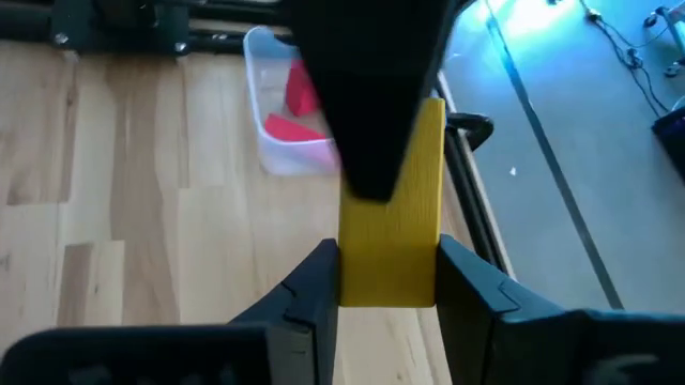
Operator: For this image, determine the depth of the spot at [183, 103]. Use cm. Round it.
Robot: 38 centimetres.
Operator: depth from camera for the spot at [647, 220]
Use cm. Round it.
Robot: 187 centimetres.
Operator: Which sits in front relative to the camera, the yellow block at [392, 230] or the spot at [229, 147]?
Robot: The yellow block at [392, 230].
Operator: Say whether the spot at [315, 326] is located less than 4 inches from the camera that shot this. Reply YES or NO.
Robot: YES.
